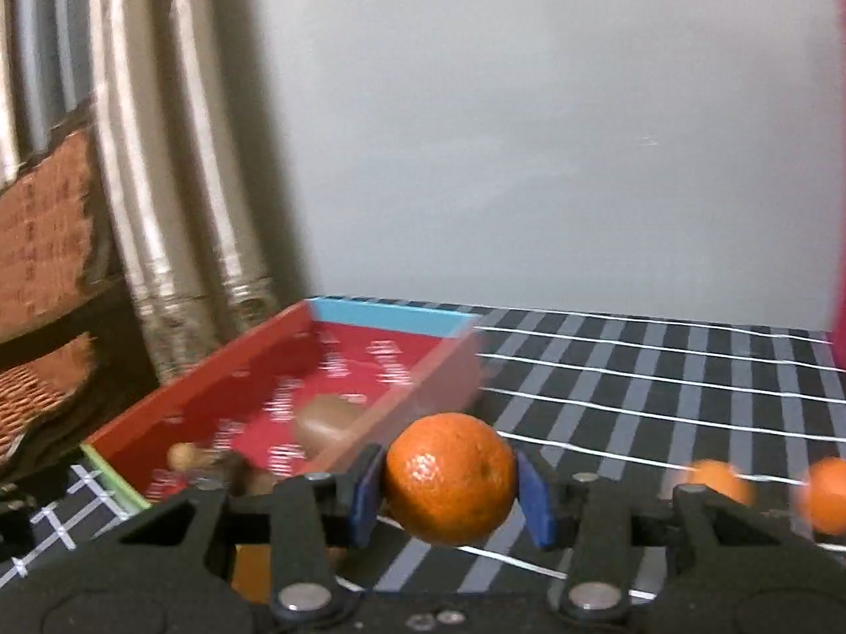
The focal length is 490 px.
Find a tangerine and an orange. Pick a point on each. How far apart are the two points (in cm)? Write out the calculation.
Tangerine: at (718, 473), depth ≈ 20.1 cm
Orange: at (449, 479), depth ≈ 11.1 cm
Difference across the image ≈ 12.9 cm
Depth difference = 20.1 - 11.1 = 9.0 cm
Straight-line distance = √(difference across the image² + depth difference²) = √(12.9² + 9.0²) = 15.7 cm
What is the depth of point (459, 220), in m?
0.52
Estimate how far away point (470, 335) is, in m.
0.33
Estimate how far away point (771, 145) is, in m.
0.34
